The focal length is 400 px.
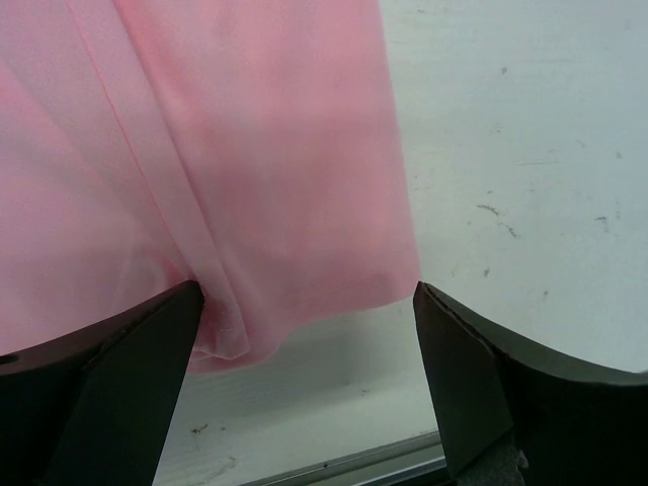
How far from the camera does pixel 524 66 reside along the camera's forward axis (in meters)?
0.184

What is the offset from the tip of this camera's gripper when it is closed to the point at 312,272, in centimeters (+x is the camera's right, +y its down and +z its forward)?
(0.1, -0.6, 3.1)

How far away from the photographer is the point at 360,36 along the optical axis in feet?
0.515

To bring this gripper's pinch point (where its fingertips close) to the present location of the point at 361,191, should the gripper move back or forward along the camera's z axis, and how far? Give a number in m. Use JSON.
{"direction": "forward", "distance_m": 0.029}

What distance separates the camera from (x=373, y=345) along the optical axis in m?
0.210

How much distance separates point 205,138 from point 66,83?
0.047 meters

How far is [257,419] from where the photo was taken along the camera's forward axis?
0.664 ft

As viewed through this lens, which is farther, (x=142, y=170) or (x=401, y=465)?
(x=401, y=465)

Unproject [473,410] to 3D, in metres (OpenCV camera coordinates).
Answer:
(0.036, 0.039, 0.095)

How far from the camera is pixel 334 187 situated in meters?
0.173

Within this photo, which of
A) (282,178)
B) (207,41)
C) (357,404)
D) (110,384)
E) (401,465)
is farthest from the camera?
(401,465)

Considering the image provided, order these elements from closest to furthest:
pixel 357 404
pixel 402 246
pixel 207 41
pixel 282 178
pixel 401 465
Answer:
pixel 207 41 < pixel 282 178 < pixel 402 246 < pixel 357 404 < pixel 401 465

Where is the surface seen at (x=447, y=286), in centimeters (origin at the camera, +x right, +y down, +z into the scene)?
(6.6, 2.0, 21.2)

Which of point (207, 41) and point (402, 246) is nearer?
point (207, 41)

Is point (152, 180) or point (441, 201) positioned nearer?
point (152, 180)

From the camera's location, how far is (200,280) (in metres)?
0.159

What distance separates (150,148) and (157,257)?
42 millimetres

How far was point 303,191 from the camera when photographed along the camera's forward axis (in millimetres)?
168

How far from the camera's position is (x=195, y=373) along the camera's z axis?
17.9 cm

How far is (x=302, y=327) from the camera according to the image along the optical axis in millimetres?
192

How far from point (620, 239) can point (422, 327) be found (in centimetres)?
18.1

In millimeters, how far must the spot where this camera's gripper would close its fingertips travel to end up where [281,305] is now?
33

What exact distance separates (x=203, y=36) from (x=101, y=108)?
43mm

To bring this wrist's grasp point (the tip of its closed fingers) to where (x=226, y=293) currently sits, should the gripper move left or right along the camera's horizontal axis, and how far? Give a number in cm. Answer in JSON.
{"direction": "left", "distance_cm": 3.4}

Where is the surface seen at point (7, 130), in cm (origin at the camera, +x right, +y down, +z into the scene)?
(-10.7, -4.0, 13.2)

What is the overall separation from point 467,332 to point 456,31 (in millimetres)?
135

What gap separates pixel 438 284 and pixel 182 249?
0.425 feet
